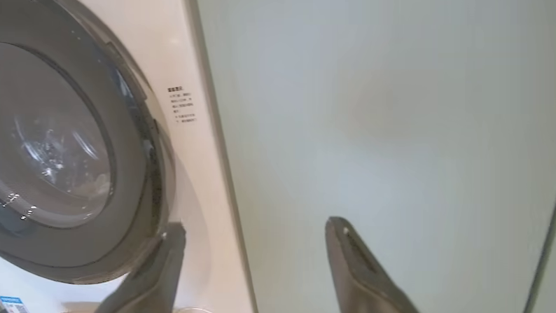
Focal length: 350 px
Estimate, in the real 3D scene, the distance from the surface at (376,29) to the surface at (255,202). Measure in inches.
About 10.5 in

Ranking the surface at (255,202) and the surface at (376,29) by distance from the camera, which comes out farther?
The surface at (255,202)

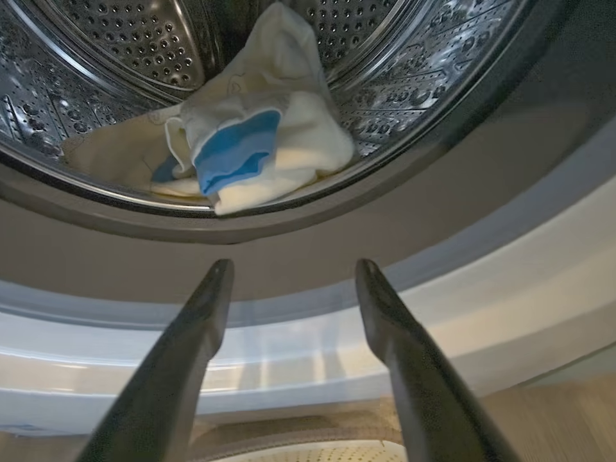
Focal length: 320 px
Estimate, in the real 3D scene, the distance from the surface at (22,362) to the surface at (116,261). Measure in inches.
About 4.0 in

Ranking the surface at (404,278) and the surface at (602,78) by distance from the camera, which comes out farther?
The surface at (404,278)

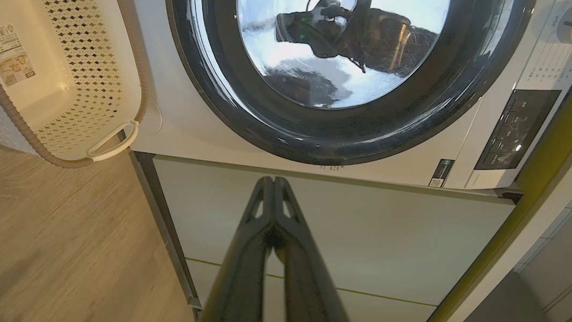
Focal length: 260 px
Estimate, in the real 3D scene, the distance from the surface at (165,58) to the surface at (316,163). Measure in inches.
About 13.3 in

